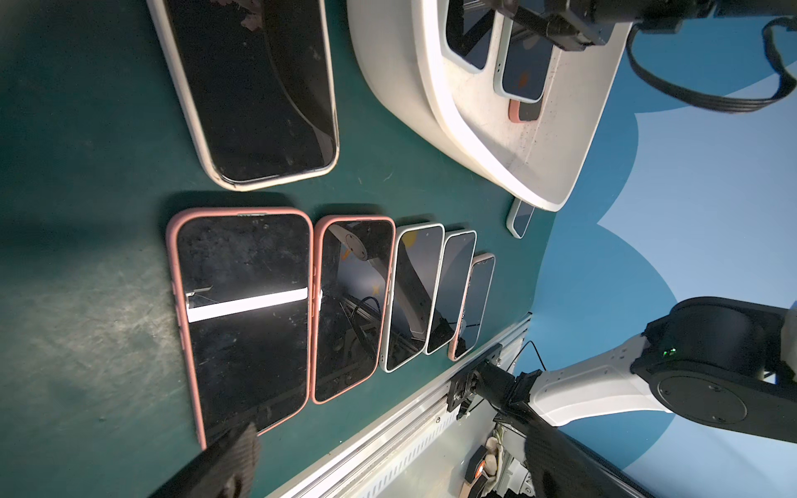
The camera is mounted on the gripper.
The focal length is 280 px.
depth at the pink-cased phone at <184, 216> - 129 mm
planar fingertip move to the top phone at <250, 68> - 66 mm to the left, 108 mm up
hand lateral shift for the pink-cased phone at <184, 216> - 97 mm to the left
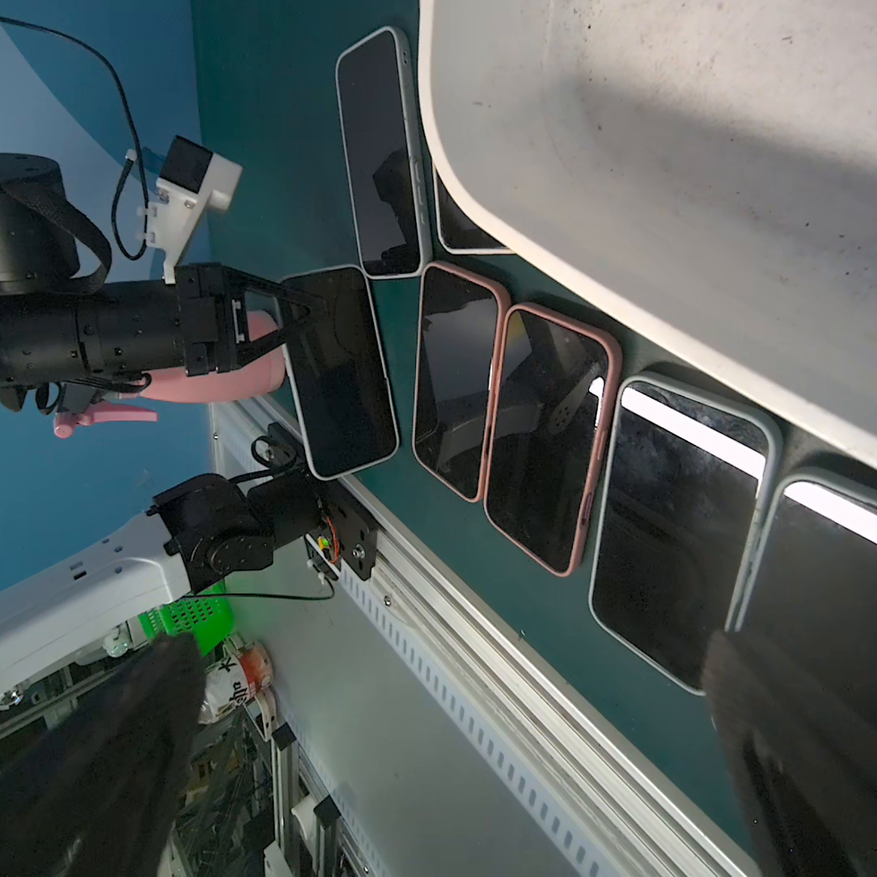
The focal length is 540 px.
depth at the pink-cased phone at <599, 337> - 278 mm
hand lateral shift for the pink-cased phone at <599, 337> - 79 mm to the right
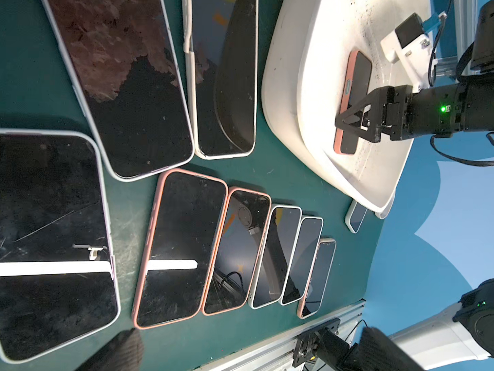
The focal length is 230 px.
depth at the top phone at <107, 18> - 150 mm
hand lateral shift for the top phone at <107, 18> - 94 mm to the left
